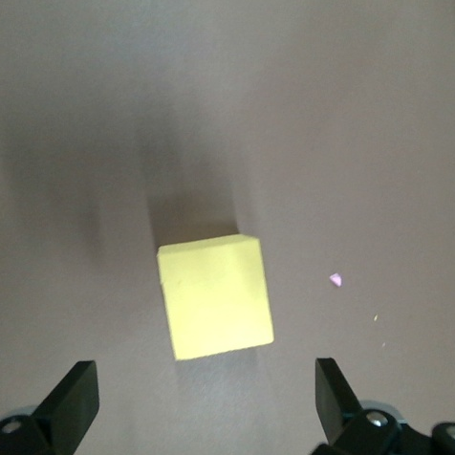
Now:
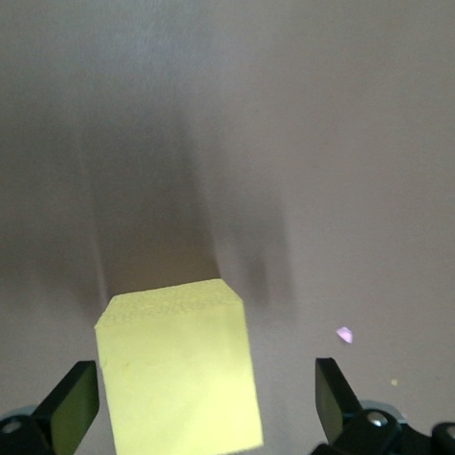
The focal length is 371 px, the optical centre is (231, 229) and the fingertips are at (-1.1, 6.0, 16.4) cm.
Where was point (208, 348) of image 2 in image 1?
[235, 273]
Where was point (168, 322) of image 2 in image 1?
[208, 253]
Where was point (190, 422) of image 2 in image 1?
[223, 324]
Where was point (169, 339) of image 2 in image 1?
[208, 266]
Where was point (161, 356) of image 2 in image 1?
[202, 277]
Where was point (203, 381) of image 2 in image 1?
[232, 295]
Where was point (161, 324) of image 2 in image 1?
[202, 255]
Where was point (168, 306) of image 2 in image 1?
[205, 246]
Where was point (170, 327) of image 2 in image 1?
[209, 257]
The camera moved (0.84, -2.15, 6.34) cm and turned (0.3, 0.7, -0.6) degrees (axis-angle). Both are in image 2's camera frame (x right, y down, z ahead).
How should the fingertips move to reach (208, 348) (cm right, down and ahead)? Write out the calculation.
Same point in image 1: (235, 273)
Lens distortion: small
With the camera's turn undone = (235, 273) rotated by (-0.3, -0.7, 0.6) degrees = (230, 275)
Parallax in y = 275 − 348 = -73 px
Pixels from centre = 275 − 229 = 46 px
Depth = (focal length × move down − pixels from centre × move ahead) ÷ parallax = (371 × (-2.15) − 46 × 6.34) ÷ (-73) = (-797.65 − 291.64) ÷ (-73) = -1089.29 ÷ (-73) = 14.9 cm
Right of the camera = (x − centre x) × depth ÷ focal length = (208 − 231) × 14.9 ÷ 371 = -0.9 cm
Down from the camera = (y − centre y) × depth ÷ focal length = (348 − 229) × 14.9 ÷ 371 = 4.8 cm
Offset = (right, down, depth) − fingertips = (-0.9, 4.8, 14.9) − (-1.1, 6.0, 16.4) = (0.2, -1.2, -1.5) cm
Would closing now pinch that exact spot? maybe
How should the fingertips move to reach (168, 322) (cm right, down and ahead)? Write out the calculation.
Same point in image 1: (208, 253)
Lens distortion: small
With the camera's turn undone = (208, 253) rotated by (-0.3, -0.7, 0.6) degrees = (203, 255)
Parallax in y = 255 − 322 = -67 px
Pixels from centre = 255 − 229 = 26 px
Depth = (focal length × move down − pixels from centre × move ahead) ÷ parallax = (371 × (-2.15) − 26 × 6.34) ÷ (-67) = (-797.65 − 164.84) ÷ (-67) = -962.49 ÷ (-67) = 14.4 cm
Right of the camera = (x − centre x) × depth ÷ focal length = (168 − 231) × 14.4 ÷ 371 = -2.4 cm
Down from the camera = (y − centre y) × depth ÷ focal length = (322 − 229) × 14.4 ÷ 371 = 3.6 cm
Offset = (right, down, depth) − fingertips = (-2.4, 3.6, 14.4) − (-1.1, 6.0, 16.4) = (-1.3, -2.4, -2.0) cm
Would closing now pinch that exact spot? no
